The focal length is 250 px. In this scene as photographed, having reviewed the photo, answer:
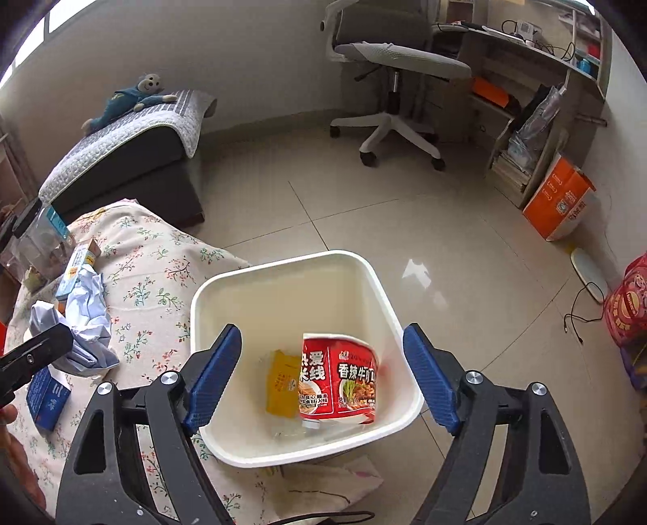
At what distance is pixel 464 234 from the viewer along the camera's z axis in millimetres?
715

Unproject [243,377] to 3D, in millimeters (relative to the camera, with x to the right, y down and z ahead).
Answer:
(-128, 181, 355)

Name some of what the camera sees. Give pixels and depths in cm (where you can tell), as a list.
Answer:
- yellow packet (281,382): 41.4 cm
- red noodle cup (338,374)
- office chair (392,73): 84.3 cm
- paper wad (87,323)
- white bin (210,291): 28.5 cm

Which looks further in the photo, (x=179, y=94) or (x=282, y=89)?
(x=282, y=89)

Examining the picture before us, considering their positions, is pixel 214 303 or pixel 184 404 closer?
pixel 184 404

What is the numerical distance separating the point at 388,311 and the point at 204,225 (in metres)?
0.687

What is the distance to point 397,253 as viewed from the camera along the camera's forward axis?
2.182 ft

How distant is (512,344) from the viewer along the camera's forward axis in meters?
0.479

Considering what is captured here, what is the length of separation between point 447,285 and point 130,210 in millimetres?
771

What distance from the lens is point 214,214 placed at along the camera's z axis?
2.536ft

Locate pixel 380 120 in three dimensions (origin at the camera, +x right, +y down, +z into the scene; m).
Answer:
(0.262, -0.664, 1.001)

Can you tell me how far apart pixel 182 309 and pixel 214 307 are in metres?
0.042

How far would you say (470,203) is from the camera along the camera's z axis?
2.688 ft

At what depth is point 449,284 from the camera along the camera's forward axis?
1.964 ft

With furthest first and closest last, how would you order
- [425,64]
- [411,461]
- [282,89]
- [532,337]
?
[282,89]
[425,64]
[532,337]
[411,461]

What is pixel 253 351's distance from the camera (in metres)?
0.386

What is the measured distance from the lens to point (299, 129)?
1.199 m

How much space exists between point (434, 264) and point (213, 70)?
1224mm
